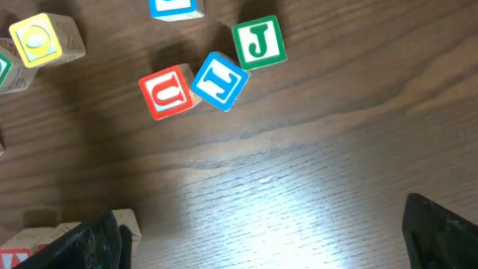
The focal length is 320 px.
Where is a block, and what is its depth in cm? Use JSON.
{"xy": [257, 35], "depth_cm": 20.6}
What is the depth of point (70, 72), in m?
0.248
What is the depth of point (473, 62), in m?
0.231
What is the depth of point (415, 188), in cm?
25.1
